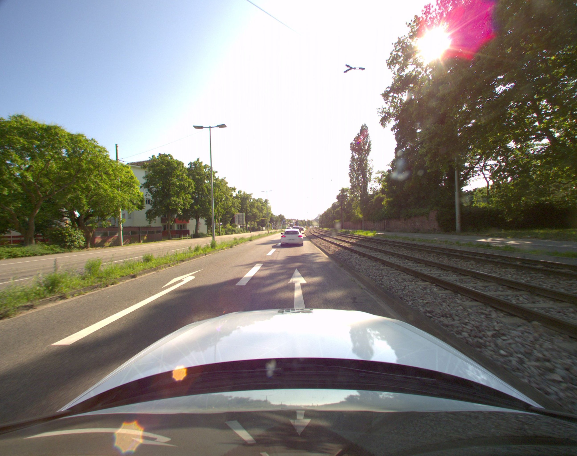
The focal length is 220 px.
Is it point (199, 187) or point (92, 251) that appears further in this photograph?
point (199, 187)

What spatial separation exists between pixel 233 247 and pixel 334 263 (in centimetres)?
956

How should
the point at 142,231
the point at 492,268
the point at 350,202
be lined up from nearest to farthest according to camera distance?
the point at 492,268
the point at 142,231
the point at 350,202

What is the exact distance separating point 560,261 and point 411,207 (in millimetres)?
22226

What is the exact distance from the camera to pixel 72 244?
17.2 m

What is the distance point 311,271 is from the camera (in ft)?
22.9

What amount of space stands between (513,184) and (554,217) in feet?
24.9

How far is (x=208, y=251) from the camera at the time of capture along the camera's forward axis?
12.7 m

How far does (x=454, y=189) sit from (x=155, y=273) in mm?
27477

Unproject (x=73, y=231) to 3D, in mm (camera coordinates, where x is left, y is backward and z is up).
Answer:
(17818, -17585, -383)

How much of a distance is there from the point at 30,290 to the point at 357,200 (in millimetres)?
50116

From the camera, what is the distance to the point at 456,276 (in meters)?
5.51

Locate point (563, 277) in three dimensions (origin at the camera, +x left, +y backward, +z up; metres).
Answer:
(-5.98, -4.76, -1.11)

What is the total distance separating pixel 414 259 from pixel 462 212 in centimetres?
1725

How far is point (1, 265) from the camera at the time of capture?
1076 cm

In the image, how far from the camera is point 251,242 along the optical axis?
21.3 meters

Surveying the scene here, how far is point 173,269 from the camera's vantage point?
780cm

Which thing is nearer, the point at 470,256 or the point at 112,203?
the point at 470,256

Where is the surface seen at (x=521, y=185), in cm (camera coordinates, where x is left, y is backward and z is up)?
(-1574, -1483, 281)

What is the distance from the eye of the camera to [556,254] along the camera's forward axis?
7.15 metres

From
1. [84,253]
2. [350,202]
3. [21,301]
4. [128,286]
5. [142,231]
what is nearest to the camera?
[21,301]

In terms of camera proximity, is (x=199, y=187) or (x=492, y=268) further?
(x=199, y=187)

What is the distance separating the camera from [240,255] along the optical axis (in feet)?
37.1
